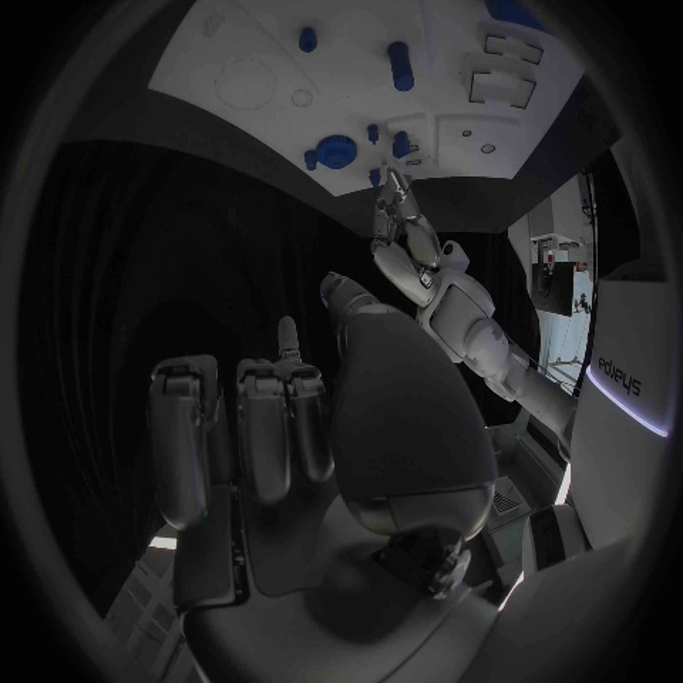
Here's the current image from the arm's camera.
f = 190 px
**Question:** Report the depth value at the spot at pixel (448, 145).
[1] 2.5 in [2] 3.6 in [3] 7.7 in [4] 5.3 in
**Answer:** [3] 7.7 in

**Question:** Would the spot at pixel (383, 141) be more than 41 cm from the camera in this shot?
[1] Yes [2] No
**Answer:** [2] No

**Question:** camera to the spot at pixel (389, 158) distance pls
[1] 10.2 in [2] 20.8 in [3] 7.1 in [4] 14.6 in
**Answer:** [1] 10.2 in

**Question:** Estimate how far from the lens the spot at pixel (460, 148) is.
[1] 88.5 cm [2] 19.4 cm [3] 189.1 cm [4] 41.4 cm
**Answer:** [2] 19.4 cm

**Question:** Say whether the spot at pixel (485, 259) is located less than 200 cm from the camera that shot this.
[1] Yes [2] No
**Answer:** [1] Yes

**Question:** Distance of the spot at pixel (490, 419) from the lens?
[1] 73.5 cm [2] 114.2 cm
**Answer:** [2] 114.2 cm

